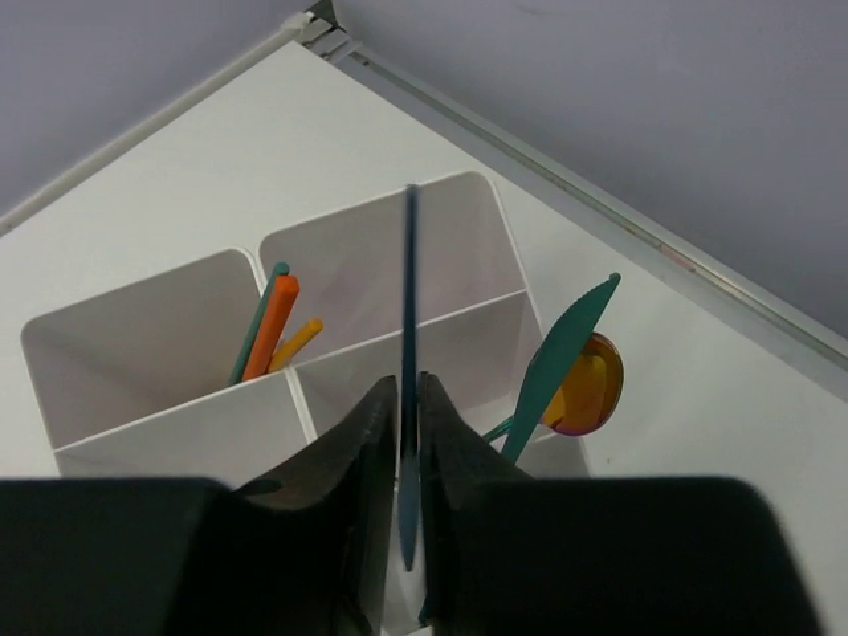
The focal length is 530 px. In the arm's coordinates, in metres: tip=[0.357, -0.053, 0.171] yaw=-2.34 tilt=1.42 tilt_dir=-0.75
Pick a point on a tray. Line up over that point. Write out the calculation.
Tray: at (146, 338)
Spot straight below the gripper: (463, 500)
Gap right in the picture ≈ -0.120 m
Gap up in the picture ≈ 0.048 m
Picture right, in the arm's axes = (cos(yaw), sin(yaw)) = (cos(-2.34), sin(-2.34)) = (-0.696, -0.718)
Picture up, in the arm's axes = (-sin(yaw), cos(yaw)) = (0.718, -0.696)
Move = gap right · picture right + gap up · picture up = -0.120 · (-0.696, -0.718) + 0.048 · (0.718, -0.696) = (0.118, 0.053) m
Goal = tip + move = (0.357, -0.053) + (0.118, 0.053) = (0.475, 0.000) m
Length of the move = √(0.118² + 0.053²) = 0.129 m
Lined up already (within 0.02 m)? 0.129 ≥ 0.02, so no
